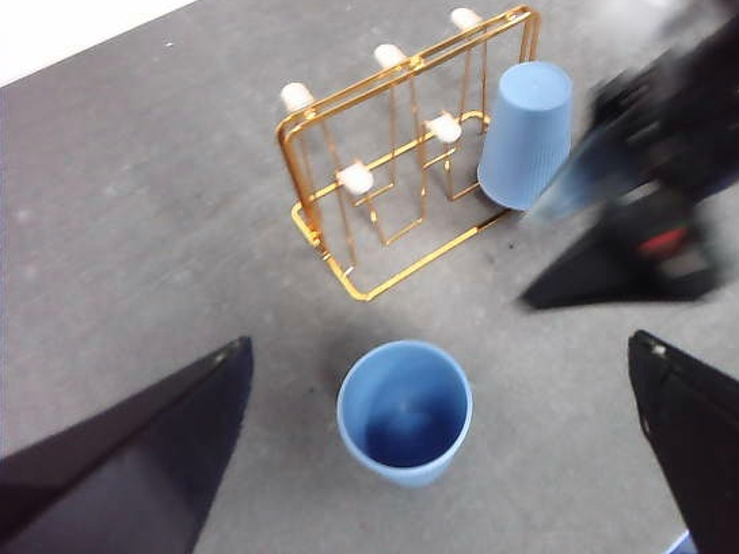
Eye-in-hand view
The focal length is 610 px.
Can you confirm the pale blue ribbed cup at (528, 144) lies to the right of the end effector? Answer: yes
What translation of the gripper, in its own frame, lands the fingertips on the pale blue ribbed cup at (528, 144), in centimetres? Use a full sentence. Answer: It's 6.8 cm to the right, 3.5 cm down and 36.6 cm forward.
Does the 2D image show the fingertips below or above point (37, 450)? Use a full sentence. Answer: The fingertips appear above point (37, 450) in the 2D image.
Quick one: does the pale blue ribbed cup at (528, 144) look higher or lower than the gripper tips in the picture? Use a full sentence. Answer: In the picture, the pale blue ribbed cup at (528, 144) appears higher than the gripper tips.
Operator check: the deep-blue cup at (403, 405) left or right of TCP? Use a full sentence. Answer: Horizontally, the deep-blue cup at (403, 405) is offset from the gripper to the left.
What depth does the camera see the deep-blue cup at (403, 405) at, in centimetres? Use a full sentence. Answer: Along the camera's viewing axis, the deep-blue cup at (403, 405) is 46.4 cm out.
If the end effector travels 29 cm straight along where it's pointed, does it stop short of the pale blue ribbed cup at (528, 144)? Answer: yes
